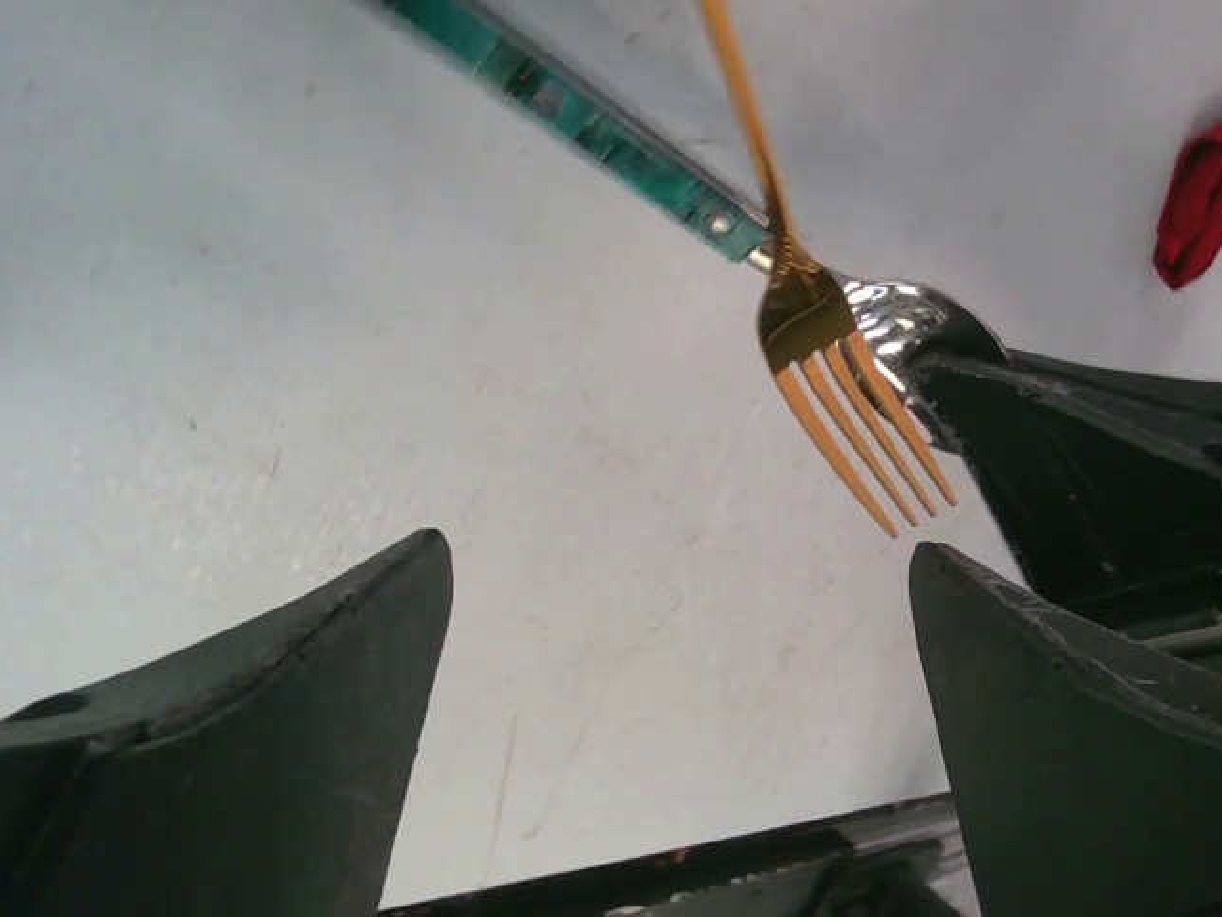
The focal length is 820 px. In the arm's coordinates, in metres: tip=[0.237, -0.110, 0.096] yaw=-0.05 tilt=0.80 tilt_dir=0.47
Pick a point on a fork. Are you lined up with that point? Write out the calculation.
Fork: pixel (812, 339)
Going straight down, the gripper lands at: (447, 404)
Gap right in the image ≈ 0.068 m
Gap up in the image ≈ 0.016 m
Image right, in the arm's axes = (cos(yaw), sin(yaw)) = (cos(-0.05), sin(-0.05)) = (0.999, -0.050)
Image up, in the arm's axes = (-sin(yaw), cos(yaw)) = (0.050, 0.999)
Move = gap right × image right + gap up × image up = 0.068 × (0.999, -0.050) + 0.016 × (0.050, 0.999) = (0.069, 0.013) m
New position = tip + move = (0.237, -0.110) + (0.069, 0.013) = (0.306, -0.097) m
Length of the move = √(0.069² + 0.013²) = 0.070 m
Lined up (within 0.02 m)? 0.070 ≥ 0.02, so no
